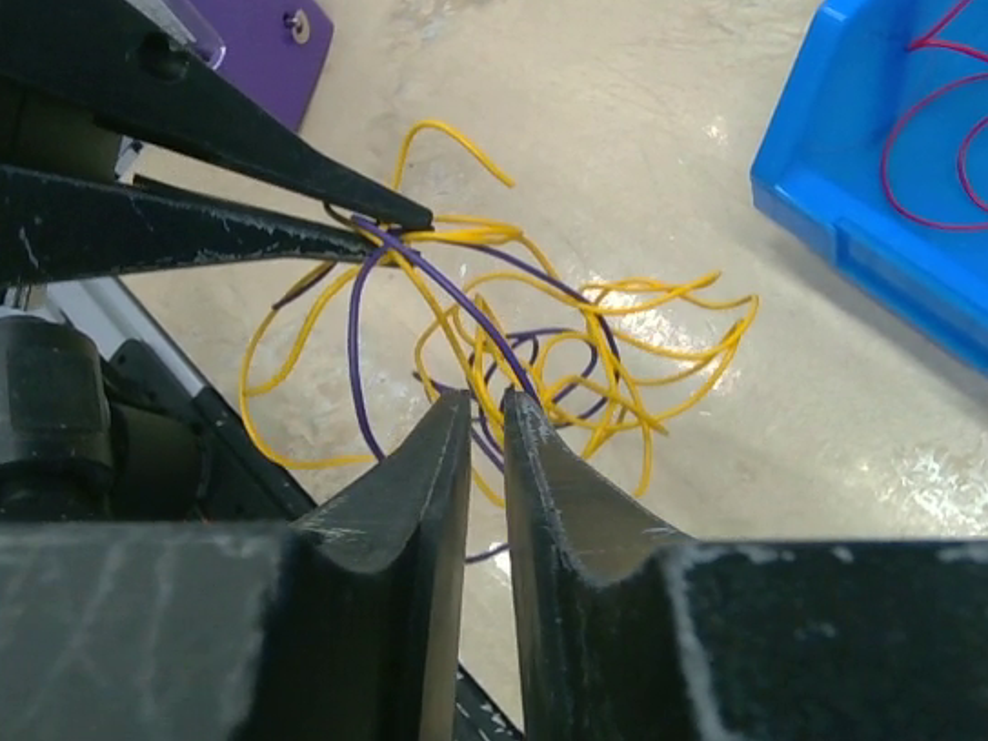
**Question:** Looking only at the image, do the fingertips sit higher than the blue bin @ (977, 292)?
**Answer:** no

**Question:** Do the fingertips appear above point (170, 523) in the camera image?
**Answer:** yes

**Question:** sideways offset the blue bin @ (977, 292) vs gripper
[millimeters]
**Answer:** right: 166 millimeters

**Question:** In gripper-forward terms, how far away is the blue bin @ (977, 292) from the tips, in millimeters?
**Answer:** 79 millimeters

